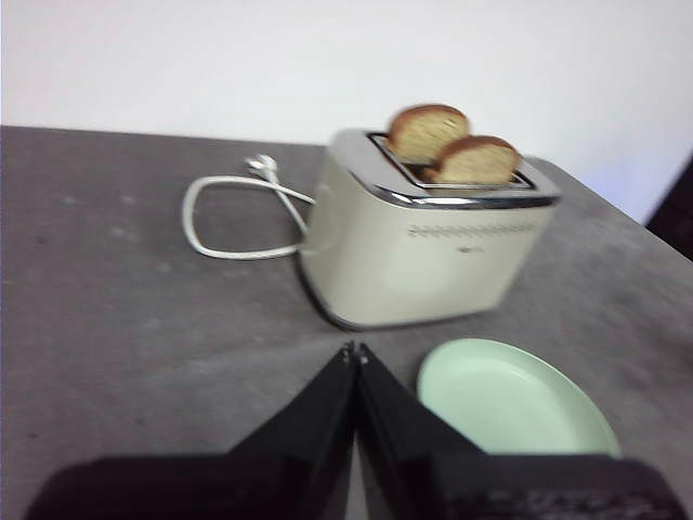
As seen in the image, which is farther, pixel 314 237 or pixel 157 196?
pixel 157 196

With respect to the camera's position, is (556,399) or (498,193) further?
(556,399)

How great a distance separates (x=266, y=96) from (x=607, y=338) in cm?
64.7

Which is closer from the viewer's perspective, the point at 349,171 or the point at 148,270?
the point at 349,171

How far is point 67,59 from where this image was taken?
678 millimetres

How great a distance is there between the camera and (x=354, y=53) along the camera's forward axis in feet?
2.82

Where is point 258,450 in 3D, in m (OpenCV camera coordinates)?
(-0.016, 0.031, 0.080)

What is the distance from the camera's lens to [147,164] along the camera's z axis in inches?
28.12

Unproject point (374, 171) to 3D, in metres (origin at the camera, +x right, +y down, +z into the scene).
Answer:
(0.018, -0.083, 0.458)

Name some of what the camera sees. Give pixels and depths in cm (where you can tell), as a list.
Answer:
- plate [509, 402]: 50.8 cm
- bread [473, 161]: 46.8 cm
- white cord [188, 212]

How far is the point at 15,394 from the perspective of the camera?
0.39m

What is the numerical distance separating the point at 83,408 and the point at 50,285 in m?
0.16

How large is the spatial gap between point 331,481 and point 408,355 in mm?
449

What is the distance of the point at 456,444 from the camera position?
0.267 feet

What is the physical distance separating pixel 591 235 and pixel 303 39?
0.62 metres

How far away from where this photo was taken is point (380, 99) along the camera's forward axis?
939 mm

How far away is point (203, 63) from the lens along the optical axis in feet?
2.49

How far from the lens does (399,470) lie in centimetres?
7.3
